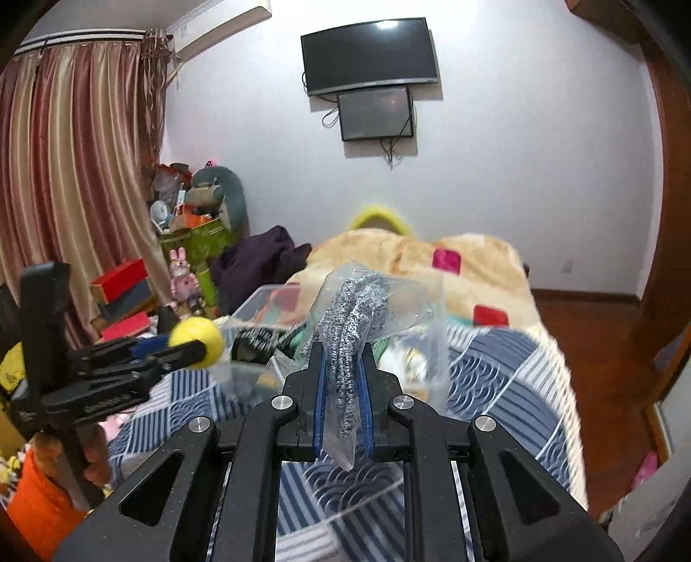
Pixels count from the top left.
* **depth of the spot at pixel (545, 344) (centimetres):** 25.3
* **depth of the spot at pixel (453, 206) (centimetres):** 137.6
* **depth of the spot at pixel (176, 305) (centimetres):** 106.4
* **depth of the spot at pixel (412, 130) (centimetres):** 118.5
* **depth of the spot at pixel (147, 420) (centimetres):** 26.7
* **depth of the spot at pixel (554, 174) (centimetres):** 105.3
